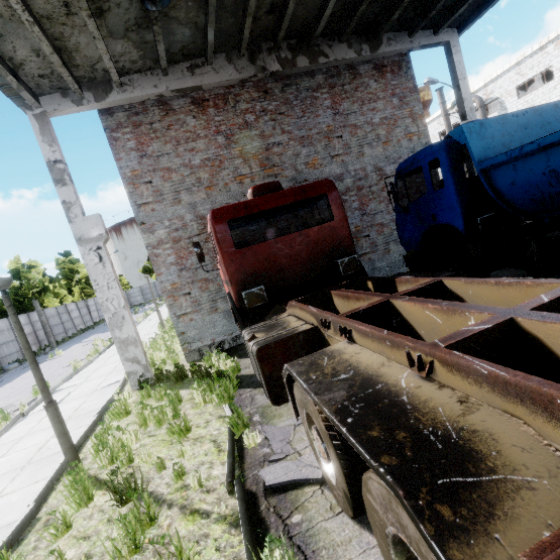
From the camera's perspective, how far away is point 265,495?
3.52 m

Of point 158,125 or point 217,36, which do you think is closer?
point 217,36

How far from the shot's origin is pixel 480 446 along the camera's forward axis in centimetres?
141

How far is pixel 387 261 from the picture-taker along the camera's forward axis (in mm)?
11605

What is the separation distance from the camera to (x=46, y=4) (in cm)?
616

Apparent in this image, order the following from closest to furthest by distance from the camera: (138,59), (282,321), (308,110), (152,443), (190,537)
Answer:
(190,537) → (282,321) → (152,443) → (138,59) → (308,110)

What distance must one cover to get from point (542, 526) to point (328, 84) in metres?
12.3

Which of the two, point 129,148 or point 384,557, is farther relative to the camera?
point 129,148

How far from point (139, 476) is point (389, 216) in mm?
10489

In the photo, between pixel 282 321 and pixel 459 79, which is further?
pixel 459 79

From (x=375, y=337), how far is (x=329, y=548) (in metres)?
1.84

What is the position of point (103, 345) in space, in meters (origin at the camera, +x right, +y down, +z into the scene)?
(-10.55, 3.95, 19.40)

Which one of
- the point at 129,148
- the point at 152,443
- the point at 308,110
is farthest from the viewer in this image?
the point at 308,110

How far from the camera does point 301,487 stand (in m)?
3.48

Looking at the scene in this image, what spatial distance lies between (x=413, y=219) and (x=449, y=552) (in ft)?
26.0

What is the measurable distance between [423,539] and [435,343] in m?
1.12

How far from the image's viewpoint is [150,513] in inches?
151

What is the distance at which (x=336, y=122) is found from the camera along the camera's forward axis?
1103 centimetres

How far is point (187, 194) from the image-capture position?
32.7ft

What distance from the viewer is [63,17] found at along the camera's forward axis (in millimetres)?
6539

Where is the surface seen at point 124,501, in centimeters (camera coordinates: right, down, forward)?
(-199, 285, 412)

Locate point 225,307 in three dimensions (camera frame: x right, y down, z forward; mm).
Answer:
(-1728, 880, 10301)

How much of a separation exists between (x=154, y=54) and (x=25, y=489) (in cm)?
986
